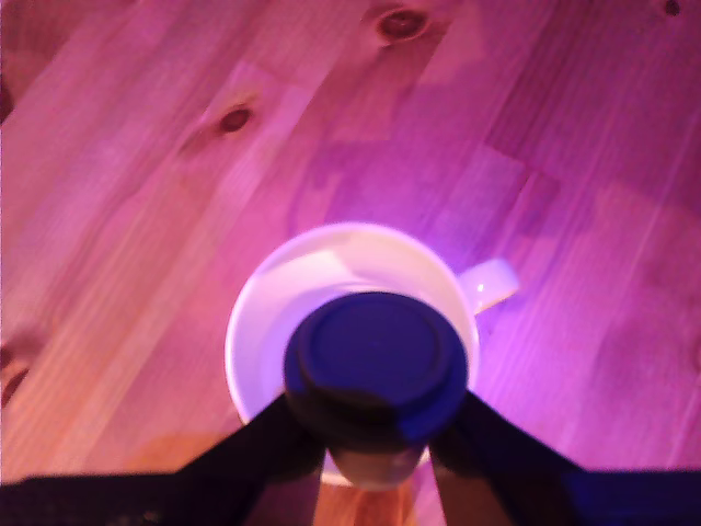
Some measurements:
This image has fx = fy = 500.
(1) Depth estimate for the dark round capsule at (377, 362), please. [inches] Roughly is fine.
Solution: roughly 3 inches
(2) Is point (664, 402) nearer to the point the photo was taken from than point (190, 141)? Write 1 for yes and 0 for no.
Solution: 1
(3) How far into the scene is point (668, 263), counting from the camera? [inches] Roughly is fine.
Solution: roughly 9 inches
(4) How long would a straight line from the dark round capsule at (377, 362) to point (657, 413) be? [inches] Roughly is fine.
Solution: roughly 8 inches
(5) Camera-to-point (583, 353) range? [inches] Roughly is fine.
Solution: roughly 9 inches
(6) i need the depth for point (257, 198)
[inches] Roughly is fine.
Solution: roughly 10 inches
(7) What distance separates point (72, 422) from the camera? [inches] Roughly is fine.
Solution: roughly 9 inches
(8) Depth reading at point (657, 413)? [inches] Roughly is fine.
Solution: roughly 9 inches
